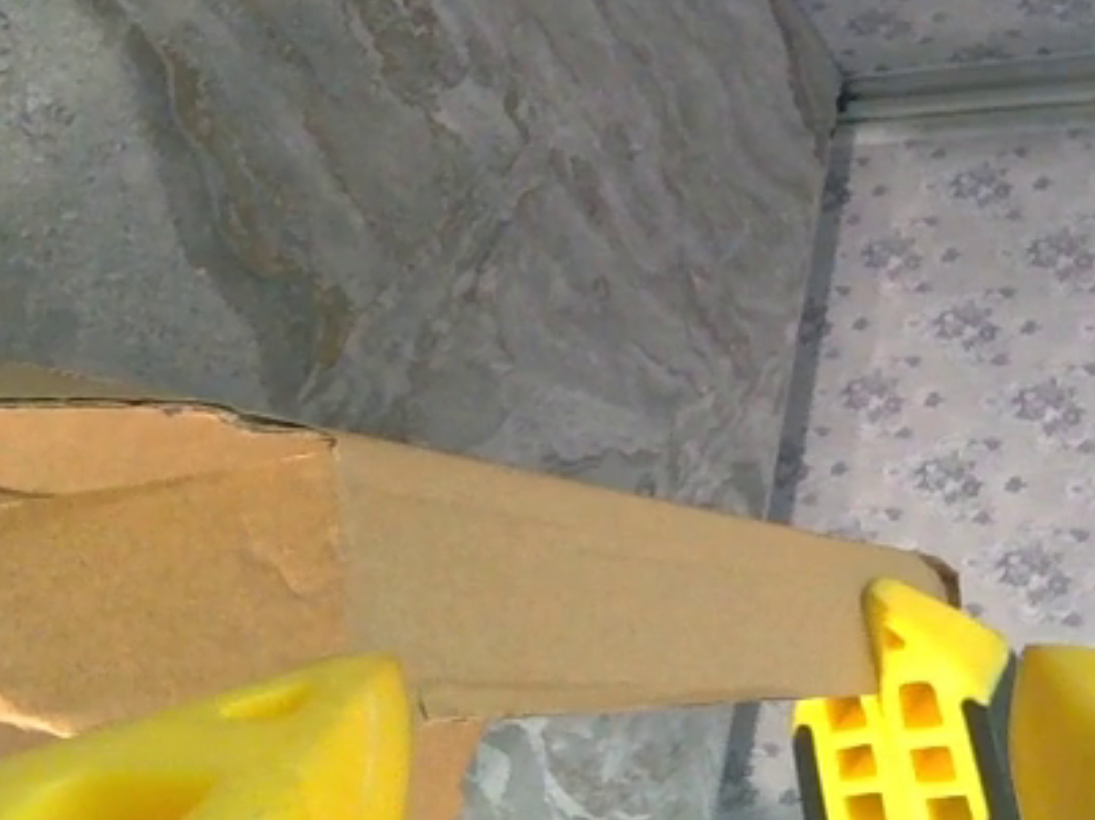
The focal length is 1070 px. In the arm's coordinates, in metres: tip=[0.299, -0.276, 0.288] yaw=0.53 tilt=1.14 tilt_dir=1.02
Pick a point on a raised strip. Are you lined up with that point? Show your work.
Raised strip: pixel (540, 589)
Spot straight below the gripper: left of the image
Offset right in the image ≈ 0.049 m
Offset up in the image ≈ -0.008 m
Image right, in the arm's axes = (cos(yaw), sin(yaw)) = (cos(0.53), sin(0.53)) = (0.863, 0.506)
Image up, in the arm's axes = (-sin(yaw), cos(yaw)) = (-0.506, 0.863)
Move = offset right * image right + offset up * image up = 0.049 * (0.863, 0.506) + (-0.008) * (-0.506, 0.863) = (0.046, 0.018) m
New position = tip + move = (0.299, -0.276) + (0.046, 0.018) = (0.345, -0.258) m
Distance to move = sqrt(0.046^2 + 0.018^2) = 0.049 m
Lined up (within 0.02 m)? 0.049 >= 0.02, so no
